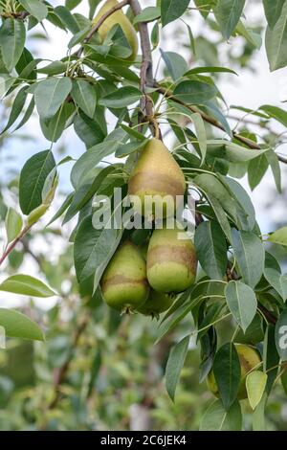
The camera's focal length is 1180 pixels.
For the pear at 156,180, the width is six centimetres.
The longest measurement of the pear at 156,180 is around nine centimetres.
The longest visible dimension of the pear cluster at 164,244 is twenty centimetres.
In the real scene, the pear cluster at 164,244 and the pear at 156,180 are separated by eight centimetres, point to point.
